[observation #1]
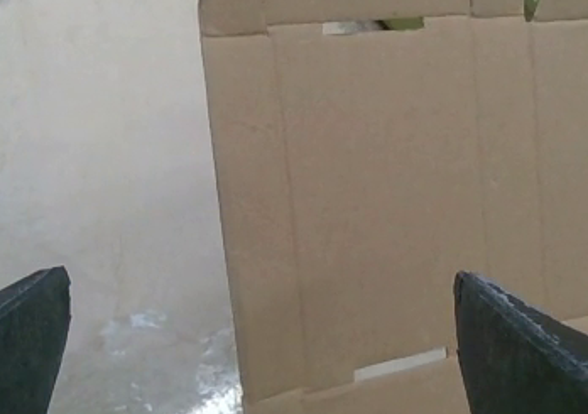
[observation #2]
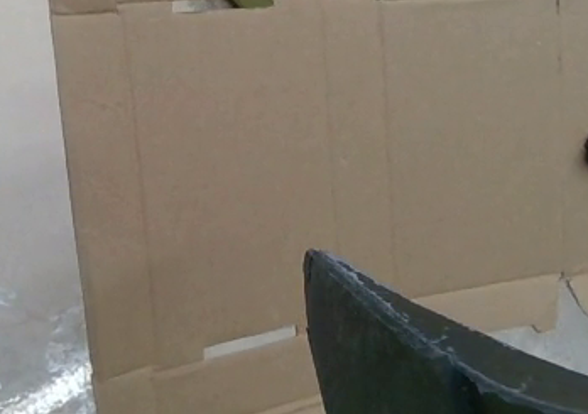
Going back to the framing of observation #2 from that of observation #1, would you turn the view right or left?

right

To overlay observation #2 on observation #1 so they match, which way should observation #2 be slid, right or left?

right

